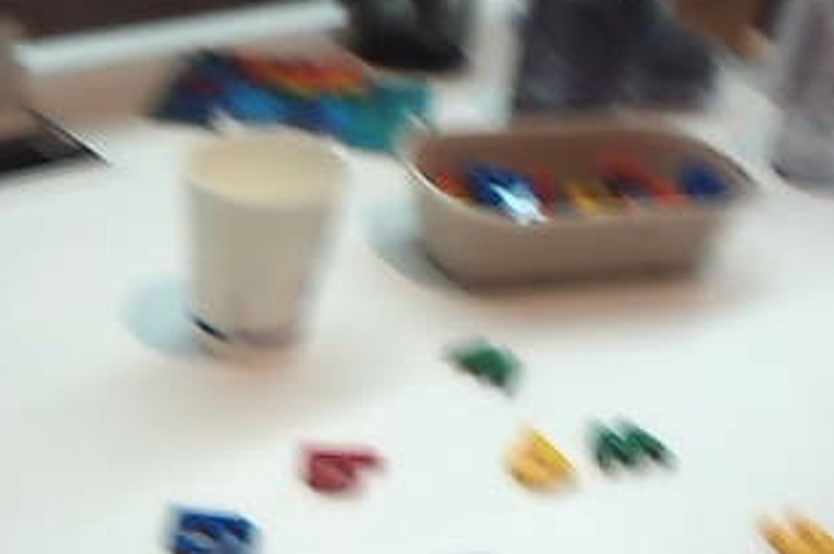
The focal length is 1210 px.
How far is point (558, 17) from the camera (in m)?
0.733
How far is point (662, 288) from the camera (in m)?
0.626
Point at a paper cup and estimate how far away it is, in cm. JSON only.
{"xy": [243, 283], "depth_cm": 51.0}
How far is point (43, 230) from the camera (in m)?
0.621
